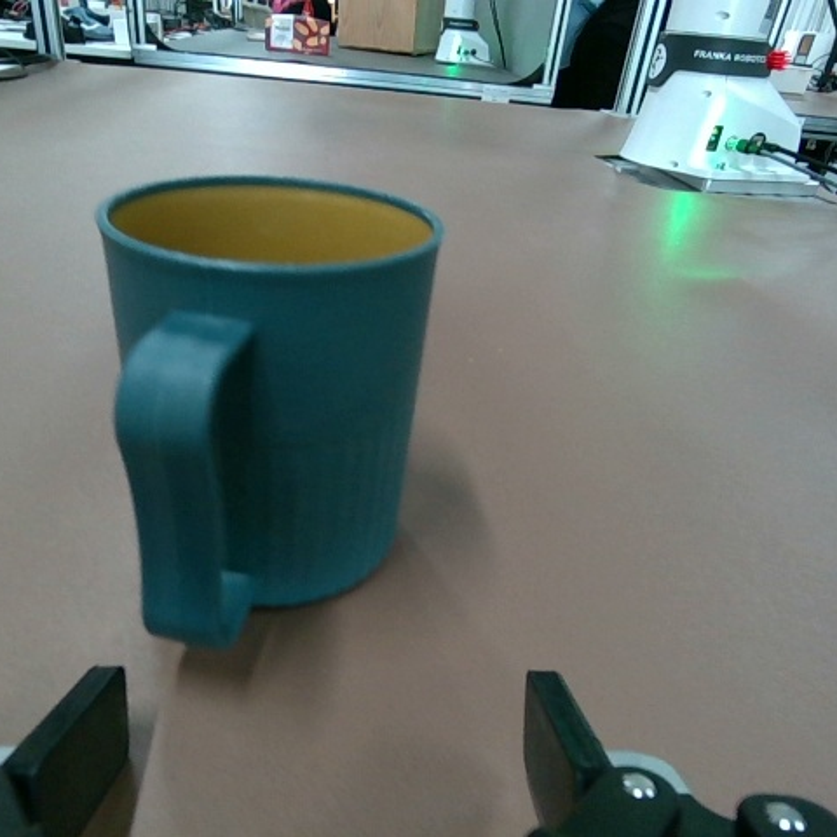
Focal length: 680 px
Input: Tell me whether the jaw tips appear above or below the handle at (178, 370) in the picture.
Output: below
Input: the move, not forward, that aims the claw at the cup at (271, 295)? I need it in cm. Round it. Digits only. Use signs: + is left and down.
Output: (+1, -9)
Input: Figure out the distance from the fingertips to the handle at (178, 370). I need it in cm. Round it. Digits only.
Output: 9
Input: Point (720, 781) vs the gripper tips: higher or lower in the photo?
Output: lower
